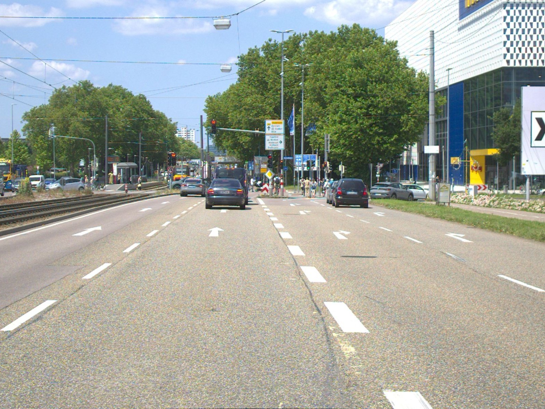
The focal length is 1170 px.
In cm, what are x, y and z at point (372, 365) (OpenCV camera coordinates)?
(81, 130, 948)

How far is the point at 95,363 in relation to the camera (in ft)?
31.1

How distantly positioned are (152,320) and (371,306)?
9.81 ft

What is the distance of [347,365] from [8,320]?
4.26 metres

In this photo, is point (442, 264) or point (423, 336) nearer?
point (423, 336)

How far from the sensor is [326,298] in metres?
14.8

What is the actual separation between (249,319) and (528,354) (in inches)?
131

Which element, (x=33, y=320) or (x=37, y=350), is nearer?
(x=37, y=350)

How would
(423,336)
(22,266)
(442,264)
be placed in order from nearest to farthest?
(423,336) < (22,266) < (442,264)

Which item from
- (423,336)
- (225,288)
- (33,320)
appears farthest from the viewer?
(225,288)

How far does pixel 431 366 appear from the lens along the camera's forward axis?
9.54m

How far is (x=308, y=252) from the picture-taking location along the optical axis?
23.6m

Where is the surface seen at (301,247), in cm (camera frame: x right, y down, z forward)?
(61, 91, 2472)

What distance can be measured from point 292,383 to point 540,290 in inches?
354

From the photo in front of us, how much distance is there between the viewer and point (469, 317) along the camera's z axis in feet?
42.9

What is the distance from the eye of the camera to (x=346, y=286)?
651 inches

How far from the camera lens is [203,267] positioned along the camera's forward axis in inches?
755

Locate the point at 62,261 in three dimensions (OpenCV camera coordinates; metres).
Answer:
(-3.61, 0.98, 19.99)

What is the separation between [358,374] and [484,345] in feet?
7.00

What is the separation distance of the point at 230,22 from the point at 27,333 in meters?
35.3

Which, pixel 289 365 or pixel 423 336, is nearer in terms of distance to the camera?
pixel 289 365

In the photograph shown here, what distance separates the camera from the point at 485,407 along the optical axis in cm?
784

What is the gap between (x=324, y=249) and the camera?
24439mm
